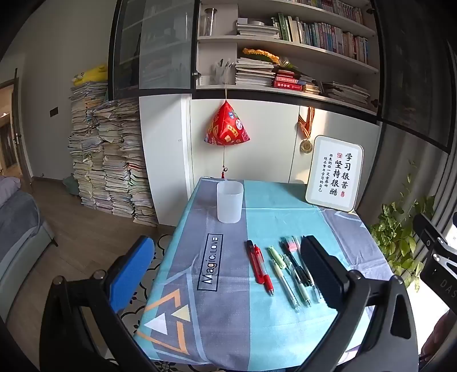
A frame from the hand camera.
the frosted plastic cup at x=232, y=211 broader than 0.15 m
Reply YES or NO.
NO.
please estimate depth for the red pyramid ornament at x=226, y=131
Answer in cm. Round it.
66 cm.
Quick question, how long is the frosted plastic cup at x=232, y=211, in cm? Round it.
12 cm.
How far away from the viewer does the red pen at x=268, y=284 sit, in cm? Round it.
30 cm.
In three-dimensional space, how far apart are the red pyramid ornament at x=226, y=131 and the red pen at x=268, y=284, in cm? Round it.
56 cm.
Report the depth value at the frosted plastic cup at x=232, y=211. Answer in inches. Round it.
18 in.
